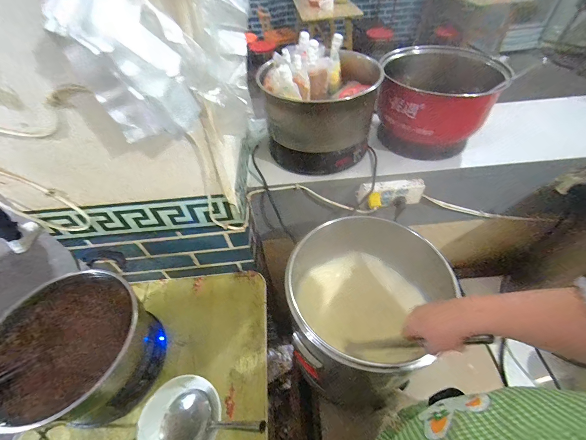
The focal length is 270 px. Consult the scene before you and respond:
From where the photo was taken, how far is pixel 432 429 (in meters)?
0.275

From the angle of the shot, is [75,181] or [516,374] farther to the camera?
[516,374]

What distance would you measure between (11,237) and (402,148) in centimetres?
257.9

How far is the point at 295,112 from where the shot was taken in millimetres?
636

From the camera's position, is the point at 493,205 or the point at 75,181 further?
the point at 493,205

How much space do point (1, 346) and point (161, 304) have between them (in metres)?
0.306

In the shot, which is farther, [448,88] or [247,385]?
[448,88]

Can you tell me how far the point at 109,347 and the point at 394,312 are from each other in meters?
0.706

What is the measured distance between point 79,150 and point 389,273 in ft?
2.578

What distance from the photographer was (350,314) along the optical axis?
0.812m

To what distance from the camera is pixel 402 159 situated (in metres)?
0.836

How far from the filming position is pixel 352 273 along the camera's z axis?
32.67 inches

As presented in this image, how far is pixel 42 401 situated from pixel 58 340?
108mm

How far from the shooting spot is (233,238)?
69.8 cm

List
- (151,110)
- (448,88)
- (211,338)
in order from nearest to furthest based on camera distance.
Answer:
(151,110) → (211,338) → (448,88)

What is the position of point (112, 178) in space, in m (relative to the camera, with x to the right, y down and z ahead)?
(-0.353, -0.082, 0.530)

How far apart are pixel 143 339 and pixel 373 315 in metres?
0.602

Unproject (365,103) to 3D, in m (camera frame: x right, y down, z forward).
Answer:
(0.174, -0.279, 0.649)

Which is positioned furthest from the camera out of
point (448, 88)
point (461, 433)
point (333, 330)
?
point (448, 88)

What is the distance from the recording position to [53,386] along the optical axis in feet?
1.586

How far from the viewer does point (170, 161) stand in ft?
1.647

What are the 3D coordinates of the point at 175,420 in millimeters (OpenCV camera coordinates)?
(-248, 421, 570)

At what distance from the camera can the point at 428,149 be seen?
2.500 ft
